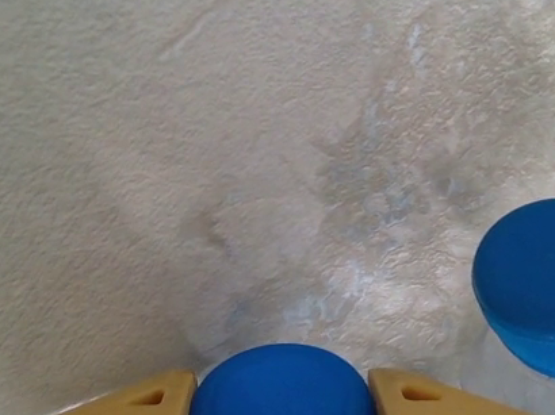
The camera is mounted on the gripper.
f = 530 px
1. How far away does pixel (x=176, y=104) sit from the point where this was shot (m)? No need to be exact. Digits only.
0.08
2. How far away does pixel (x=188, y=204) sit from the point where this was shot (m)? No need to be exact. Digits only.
0.09
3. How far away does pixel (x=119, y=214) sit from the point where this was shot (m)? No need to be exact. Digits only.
0.08
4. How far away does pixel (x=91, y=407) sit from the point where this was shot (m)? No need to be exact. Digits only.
0.08
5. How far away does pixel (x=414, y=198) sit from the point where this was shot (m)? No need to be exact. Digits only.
0.12
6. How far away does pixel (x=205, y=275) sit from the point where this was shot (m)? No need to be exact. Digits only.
0.10
